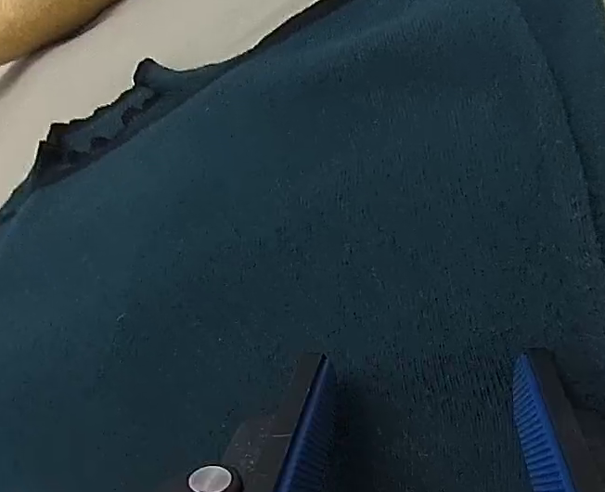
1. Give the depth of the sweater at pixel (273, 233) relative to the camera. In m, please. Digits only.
0.18
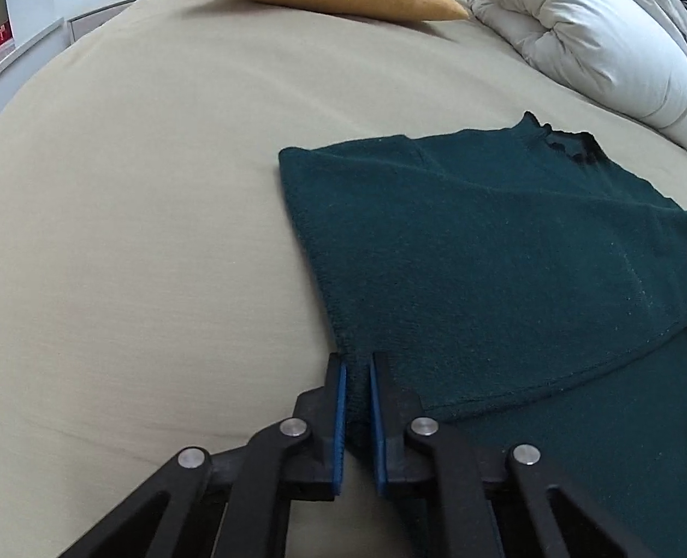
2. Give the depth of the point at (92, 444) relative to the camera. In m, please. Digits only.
0.09
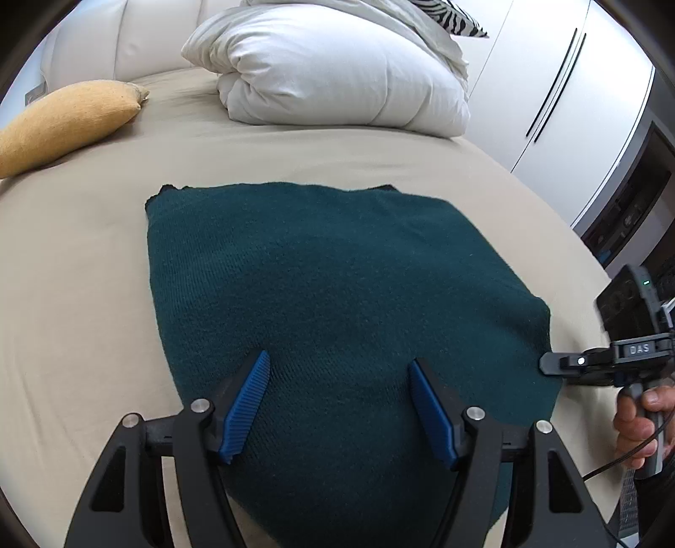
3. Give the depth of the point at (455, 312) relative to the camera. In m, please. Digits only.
0.14
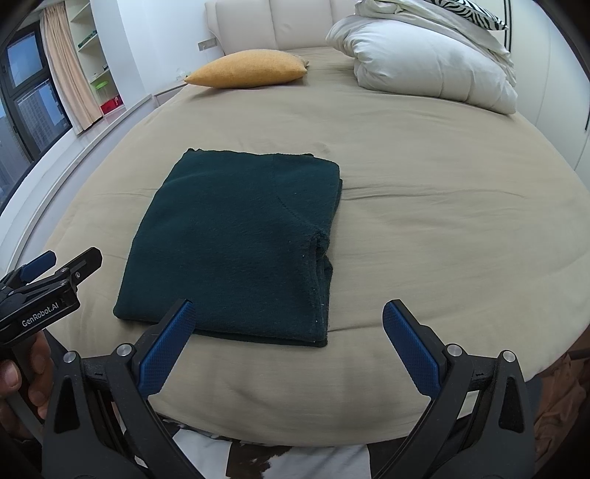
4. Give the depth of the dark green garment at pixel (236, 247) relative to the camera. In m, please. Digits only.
0.24
